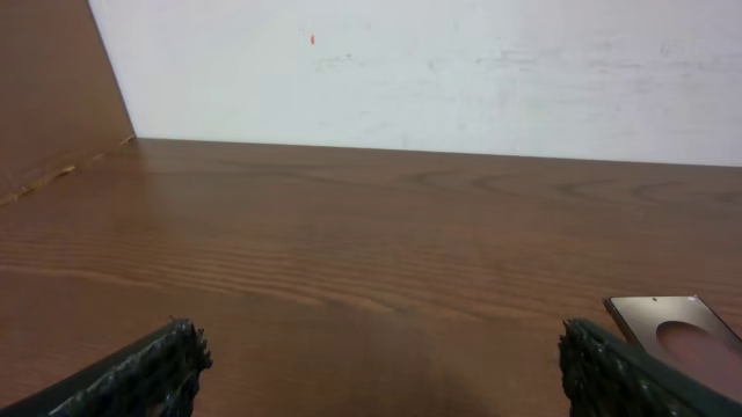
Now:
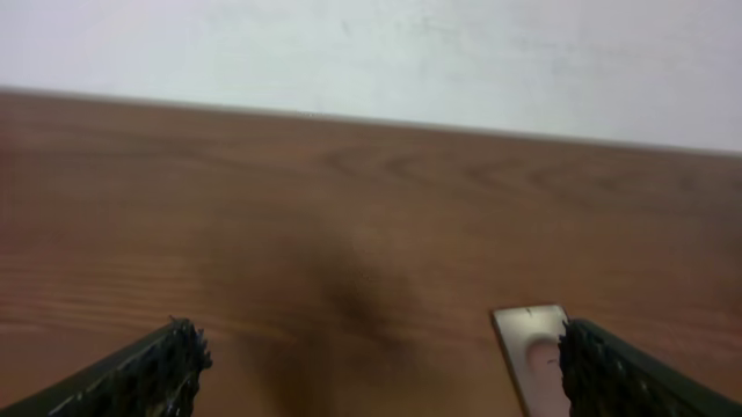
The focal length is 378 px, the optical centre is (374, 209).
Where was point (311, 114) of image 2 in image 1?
[397, 149]
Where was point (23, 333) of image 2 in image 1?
[144, 287]
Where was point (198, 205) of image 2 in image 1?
[297, 208]
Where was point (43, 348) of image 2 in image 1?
[157, 299]
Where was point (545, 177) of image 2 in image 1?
[647, 193]
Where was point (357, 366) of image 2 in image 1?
[455, 337]
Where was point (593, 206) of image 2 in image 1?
[713, 216]
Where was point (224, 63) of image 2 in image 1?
[325, 105]
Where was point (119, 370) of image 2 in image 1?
on the gripper
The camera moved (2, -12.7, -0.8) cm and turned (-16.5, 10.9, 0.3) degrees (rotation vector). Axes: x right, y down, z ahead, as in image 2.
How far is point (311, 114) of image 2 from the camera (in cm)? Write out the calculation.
Match in image 1: (397, 149)
Lens distortion: small
Corrected for the turn = (397, 149) rotated by (16.5, -10.9, -0.3) degrees = (322, 27)
Parallax in y = 27 - 114 = -87 px
Pixels from centre = 27 - 209 = -182 px
Depth = (focal length * move down - pixels from centre * move ahead) / parallax = (378 * (-12.7) - (-182) * (-0.8)) / (-87) = (-4800.6 - 145.6) / (-87) = -4946.2 / (-87) = 56.9 cm
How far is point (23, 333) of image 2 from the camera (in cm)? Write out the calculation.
Match in image 1: (144, 287)
Lens distortion: small
Corrected for the turn = (144, 287) rotated by (16.5, -10.9, -0.3) degrees = (37, 182)
Parallax in y = 182 - 333 = -151 px
Pixels from centre = 182 - 209 = -27 px
Depth = (focal length * move down - pixels from centre * move ahead) / parallax = (378 * (-12.7) - (-27) * (-0.8)) / (-151) = (-4800.6 - 21.6) / (-151) = -4822.2 / (-151) = 31.9 cm
